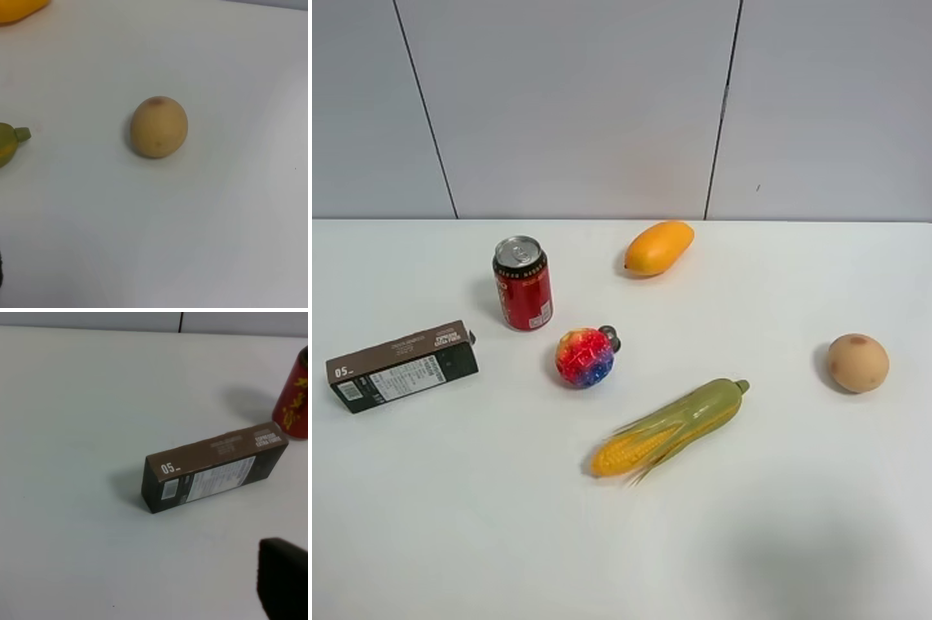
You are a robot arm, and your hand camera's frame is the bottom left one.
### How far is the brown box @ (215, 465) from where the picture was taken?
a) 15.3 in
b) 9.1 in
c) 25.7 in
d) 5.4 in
a) 15.3 in

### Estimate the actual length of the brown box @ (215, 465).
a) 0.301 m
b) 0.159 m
b) 0.159 m

